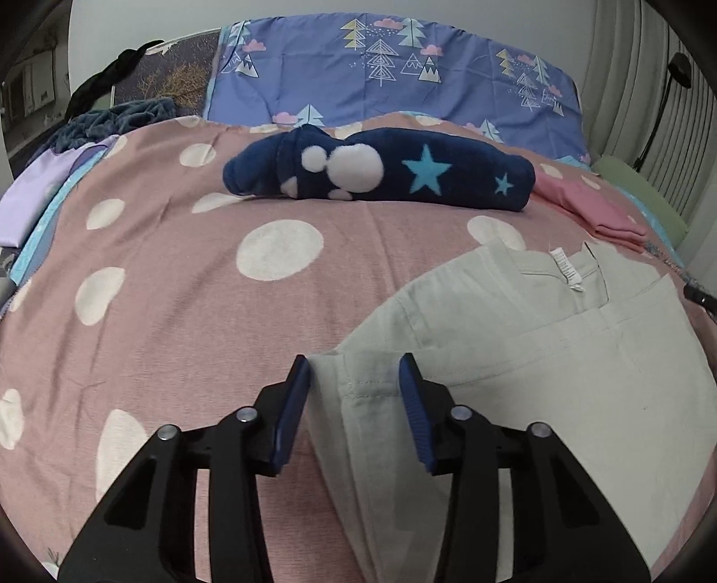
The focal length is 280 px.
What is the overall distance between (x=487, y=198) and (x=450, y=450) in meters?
0.298

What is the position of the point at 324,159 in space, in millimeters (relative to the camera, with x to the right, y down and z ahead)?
(-34, -142, 272)

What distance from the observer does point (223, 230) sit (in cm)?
22.8

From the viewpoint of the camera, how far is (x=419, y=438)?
0.075 meters

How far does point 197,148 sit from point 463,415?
544mm

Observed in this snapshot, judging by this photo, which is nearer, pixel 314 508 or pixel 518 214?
pixel 314 508

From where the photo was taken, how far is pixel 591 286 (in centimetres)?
19.7

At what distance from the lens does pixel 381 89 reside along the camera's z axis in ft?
2.276

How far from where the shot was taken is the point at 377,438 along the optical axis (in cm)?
10.2

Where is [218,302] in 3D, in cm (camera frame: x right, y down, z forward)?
(-9.1, 0.7, 16.8)

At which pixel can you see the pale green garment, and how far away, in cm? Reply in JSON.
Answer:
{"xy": [560, 359], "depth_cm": 14.6}

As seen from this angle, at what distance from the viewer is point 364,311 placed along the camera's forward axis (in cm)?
16.5

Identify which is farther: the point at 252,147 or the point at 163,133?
the point at 163,133

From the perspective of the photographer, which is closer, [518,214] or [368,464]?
[368,464]

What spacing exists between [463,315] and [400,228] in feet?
0.326

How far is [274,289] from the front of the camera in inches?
6.95

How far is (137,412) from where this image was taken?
4.40 inches

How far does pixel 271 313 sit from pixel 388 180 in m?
0.201
